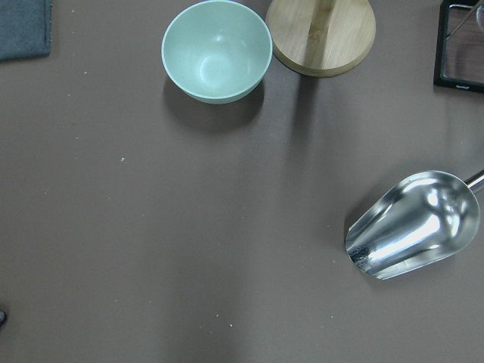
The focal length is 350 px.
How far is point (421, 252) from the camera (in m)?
0.396
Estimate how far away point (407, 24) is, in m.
0.487
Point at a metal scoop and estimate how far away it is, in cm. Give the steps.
Pixel: (414, 224)
Edges: (403, 180), (434, 262)
Size in pixels = √((434 − 403)² + (262 − 180)²) = 88 px
Physical size ≈ 9.7 cm
Depth = focal length × physical size ÷ size in pixels = 350 × 9.7 ÷ 88 = 38.6 cm
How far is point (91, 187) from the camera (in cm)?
44.9
